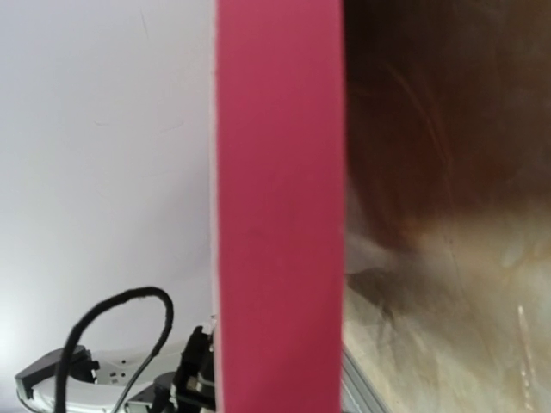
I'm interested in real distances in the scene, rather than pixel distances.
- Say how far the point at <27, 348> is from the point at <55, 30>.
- 655mm
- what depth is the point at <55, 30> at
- 749mm
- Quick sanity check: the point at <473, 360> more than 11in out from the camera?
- no
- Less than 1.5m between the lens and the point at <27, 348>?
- yes
